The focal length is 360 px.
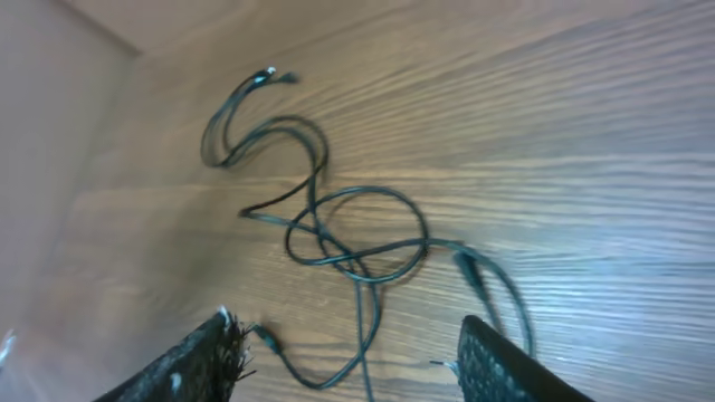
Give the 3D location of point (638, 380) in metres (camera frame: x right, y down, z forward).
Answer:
(0.163, 0.104, 0.206)

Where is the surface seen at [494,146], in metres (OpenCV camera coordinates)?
(0.117, -0.044, 0.302)

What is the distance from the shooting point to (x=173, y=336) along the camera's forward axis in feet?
1.485

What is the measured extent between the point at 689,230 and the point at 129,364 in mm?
609

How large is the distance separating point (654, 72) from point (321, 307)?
32.4 cm

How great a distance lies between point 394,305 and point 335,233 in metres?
0.097

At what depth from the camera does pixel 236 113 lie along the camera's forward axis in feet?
1.807

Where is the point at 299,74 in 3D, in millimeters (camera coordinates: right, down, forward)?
(-74, -170, 493)

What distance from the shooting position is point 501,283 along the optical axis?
0.264 m

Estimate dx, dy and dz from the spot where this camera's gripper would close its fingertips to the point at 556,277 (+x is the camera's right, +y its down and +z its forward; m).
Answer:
(0.138, 0.019, 0.151)

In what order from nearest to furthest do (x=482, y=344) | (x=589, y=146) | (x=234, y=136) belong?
(x=482, y=344), (x=589, y=146), (x=234, y=136)

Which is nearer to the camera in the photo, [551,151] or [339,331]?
[551,151]

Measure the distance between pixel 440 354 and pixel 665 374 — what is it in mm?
131

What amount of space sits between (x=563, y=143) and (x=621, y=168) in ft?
0.138

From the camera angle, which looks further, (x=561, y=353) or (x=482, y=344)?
(x=561, y=353)

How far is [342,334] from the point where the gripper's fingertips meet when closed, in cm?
24.3

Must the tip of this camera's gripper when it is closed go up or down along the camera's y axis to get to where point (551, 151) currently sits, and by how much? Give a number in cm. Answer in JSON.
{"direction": "up", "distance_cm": 7.1}

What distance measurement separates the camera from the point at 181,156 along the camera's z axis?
599mm

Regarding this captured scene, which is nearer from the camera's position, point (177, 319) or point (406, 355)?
point (406, 355)

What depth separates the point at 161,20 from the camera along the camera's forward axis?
2.579 ft

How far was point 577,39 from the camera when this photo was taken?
0.964 ft

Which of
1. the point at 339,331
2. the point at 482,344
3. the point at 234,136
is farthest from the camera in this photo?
the point at 234,136

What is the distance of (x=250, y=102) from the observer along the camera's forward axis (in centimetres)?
53.6

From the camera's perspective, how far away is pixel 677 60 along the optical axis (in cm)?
24.9

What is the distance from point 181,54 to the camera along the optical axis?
75.7 centimetres

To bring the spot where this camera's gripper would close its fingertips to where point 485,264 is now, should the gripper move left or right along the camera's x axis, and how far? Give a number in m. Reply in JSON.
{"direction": "right", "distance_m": 0.099}

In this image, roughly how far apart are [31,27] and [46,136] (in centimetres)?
23.1
